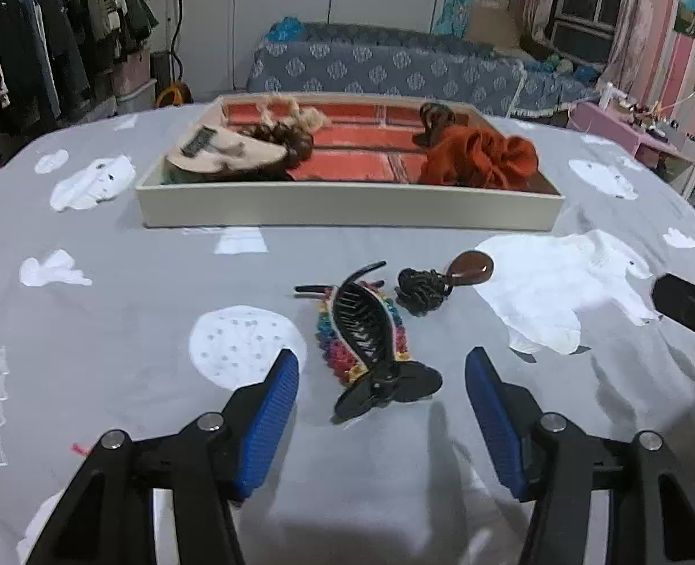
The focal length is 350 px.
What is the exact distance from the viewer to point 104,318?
0.178 meters

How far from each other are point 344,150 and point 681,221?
0.446 meters

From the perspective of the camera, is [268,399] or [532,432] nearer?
[532,432]

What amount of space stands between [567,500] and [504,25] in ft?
13.520

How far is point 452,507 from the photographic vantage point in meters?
0.117

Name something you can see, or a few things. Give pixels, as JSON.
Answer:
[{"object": "rainbow beaded band", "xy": [335, 352]}]

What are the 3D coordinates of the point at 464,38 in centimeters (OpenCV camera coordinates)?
(115.6, -250.2, 282.2)

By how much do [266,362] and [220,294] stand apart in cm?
5.7

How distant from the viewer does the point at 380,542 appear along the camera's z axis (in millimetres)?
107

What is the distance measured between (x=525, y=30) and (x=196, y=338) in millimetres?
3977

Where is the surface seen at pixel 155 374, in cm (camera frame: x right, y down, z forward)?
(-9.9, 4.8, 15.7)

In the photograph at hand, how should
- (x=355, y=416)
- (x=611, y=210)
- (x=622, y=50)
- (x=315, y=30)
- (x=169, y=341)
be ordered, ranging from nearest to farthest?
(x=355, y=416) → (x=169, y=341) → (x=611, y=210) → (x=622, y=50) → (x=315, y=30)

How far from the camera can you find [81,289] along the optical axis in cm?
19.2

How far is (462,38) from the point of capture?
2.818 meters

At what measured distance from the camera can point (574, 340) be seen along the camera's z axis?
0.590 feet

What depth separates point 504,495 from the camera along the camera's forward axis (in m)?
0.118

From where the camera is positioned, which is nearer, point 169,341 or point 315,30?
point 169,341

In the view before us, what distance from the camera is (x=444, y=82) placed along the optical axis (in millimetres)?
1398
